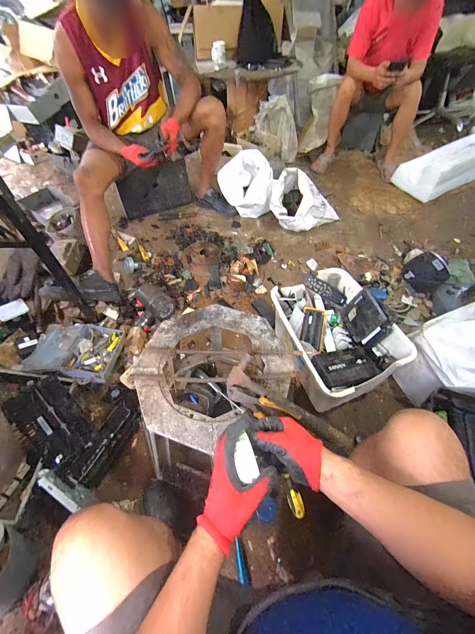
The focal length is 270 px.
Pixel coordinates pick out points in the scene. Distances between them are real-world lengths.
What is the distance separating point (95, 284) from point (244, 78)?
1612mm

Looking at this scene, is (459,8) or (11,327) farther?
(459,8)

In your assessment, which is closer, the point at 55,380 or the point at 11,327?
the point at 55,380

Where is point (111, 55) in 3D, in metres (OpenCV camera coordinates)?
(-0.509, -1.056, 1.098)

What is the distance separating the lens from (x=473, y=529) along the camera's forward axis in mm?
345

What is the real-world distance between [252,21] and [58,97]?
1415mm

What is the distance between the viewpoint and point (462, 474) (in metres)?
0.434

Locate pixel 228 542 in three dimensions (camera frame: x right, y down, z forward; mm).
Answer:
(-12, 311, 375)

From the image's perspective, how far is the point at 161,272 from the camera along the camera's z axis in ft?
4.357

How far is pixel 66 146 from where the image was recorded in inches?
69.18

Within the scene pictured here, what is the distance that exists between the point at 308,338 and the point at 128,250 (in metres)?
1.038

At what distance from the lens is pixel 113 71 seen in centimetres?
113.6

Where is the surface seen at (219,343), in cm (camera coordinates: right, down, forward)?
(-6.3, 9.2, 94.9)

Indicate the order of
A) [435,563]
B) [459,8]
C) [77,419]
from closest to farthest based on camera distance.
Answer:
[435,563], [77,419], [459,8]

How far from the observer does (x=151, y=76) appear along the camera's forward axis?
3.956 ft

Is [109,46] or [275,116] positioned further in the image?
[275,116]

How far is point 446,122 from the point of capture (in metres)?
1.919

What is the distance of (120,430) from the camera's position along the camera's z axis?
0.901 meters

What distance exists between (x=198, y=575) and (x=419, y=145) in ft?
8.873

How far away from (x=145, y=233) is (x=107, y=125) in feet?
1.645

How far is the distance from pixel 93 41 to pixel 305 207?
3.597 feet

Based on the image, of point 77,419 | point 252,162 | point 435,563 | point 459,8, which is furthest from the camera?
point 459,8

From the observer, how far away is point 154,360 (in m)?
0.710
